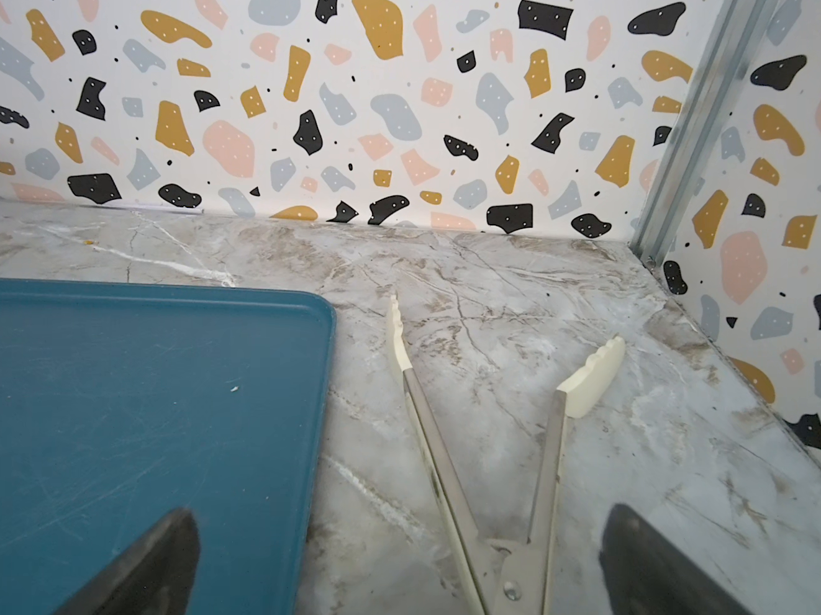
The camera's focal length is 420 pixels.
Input: How much does the wrist need to advance for the fingertips to be even with the flat dark-blue tray at 38,436? Reply in plain English.
Output: Close to 4.3 inches.
Input: What side-to-side motion aligns the claw with the flat dark-blue tray at 38,436? Reply in plain English.
Output: Looks like 7.6 inches left.
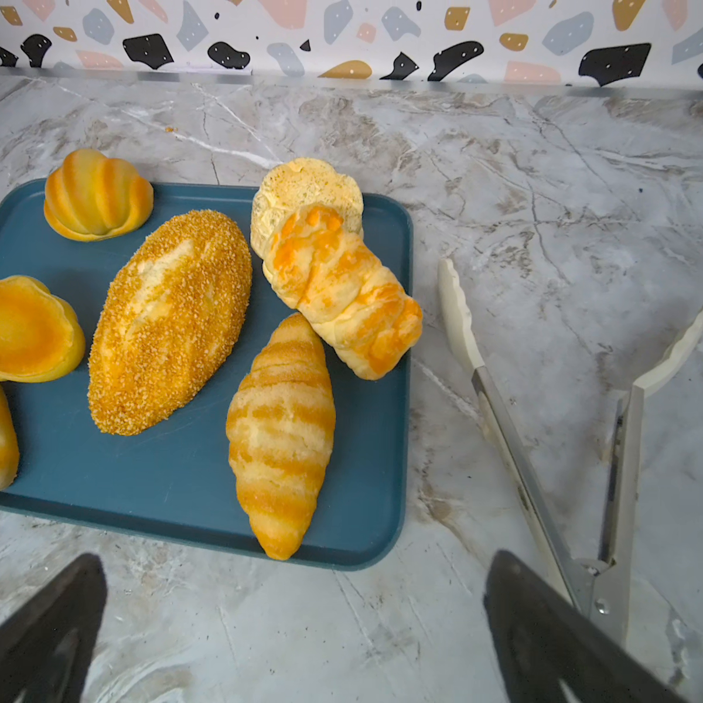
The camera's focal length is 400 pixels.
Input: How much does the wrist need to advance for the fingertips to be even with the striped roll at 281,432? Reply in plain English.
Output: Close to 4.6 inches.
Input: What side-to-side motion aligns the claw with the striped roll at 281,432? Reply in plain English.
Output: Looks like 0.2 inches left.
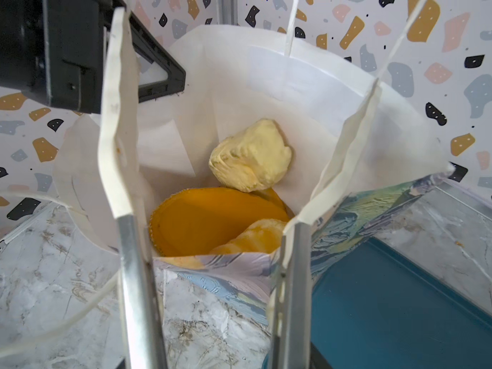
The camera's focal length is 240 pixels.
Input: How much does the wrist need to advance for the fingertips to be even with the striped roll at 256,237? Reply in plain English.
Output: Close to 4.8 inches.
Input: What side-to-side motion aligns the claw with the striped roll at 256,237? Reply in plain English.
Output: Looks like 1.3 inches right.
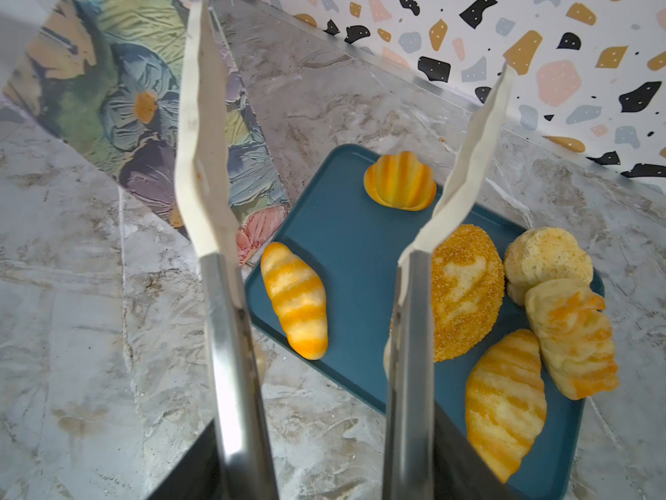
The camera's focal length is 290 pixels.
Input: How much does the wrist need to advance for the fingertips to be even with the striped roll at 295,299? Reply in plain English.
Output: Close to 7.4 inches.
Input: What side-to-side motion aligns the claw with the seeded loaf at 466,294? Reply in plain English.
Output: Looks like 5.4 inches right.
